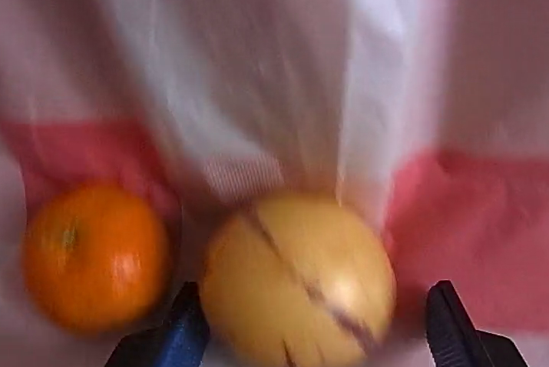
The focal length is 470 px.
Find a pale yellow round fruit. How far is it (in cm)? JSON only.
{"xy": [299, 281], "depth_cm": 8.9}
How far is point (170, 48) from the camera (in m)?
0.07
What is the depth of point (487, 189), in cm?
10.8
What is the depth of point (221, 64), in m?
0.07
